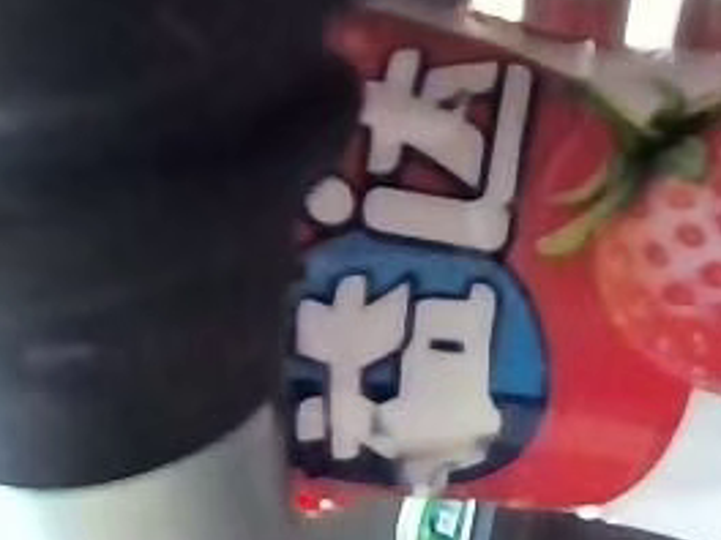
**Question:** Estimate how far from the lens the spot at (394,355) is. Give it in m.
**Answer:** Looks like 0.090 m.

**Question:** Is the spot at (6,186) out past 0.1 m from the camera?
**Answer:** no

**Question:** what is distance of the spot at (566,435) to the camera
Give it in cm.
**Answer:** Approximately 8.9 cm.

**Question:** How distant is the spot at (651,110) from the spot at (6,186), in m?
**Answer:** ~0.066 m

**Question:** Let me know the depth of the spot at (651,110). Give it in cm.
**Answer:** 8.9 cm.

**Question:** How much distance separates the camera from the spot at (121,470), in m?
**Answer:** 0.067 m.

